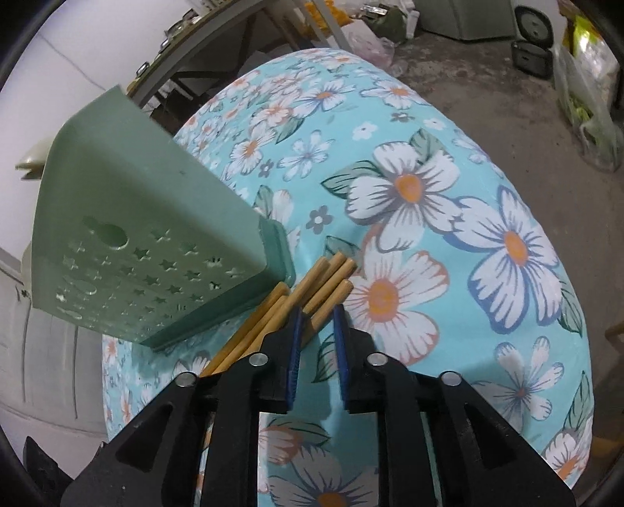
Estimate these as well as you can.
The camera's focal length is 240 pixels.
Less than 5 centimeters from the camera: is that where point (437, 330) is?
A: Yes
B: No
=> B
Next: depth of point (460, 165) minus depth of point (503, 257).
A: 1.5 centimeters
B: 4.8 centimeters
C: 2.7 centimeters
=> C
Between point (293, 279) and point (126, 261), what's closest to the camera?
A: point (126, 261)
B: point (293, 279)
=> A
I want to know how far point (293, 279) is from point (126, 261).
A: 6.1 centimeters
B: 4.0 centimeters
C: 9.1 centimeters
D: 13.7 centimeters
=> C
